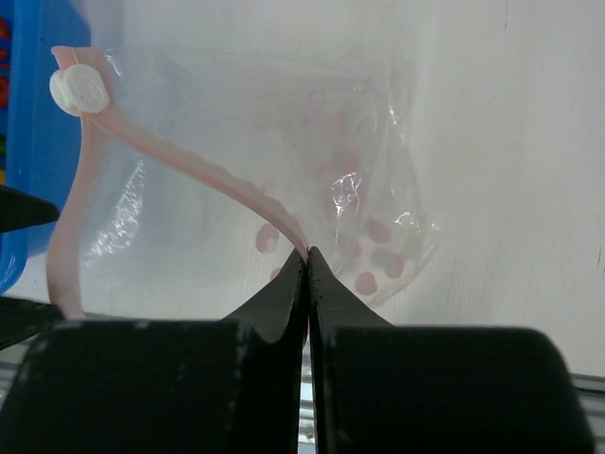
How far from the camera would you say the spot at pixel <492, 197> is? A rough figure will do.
about 0.42 metres
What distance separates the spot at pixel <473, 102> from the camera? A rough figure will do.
about 0.43 metres
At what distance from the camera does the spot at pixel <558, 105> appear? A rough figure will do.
about 0.43 metres
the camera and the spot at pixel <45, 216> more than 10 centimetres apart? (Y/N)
Y
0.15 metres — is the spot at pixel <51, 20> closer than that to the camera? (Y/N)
N
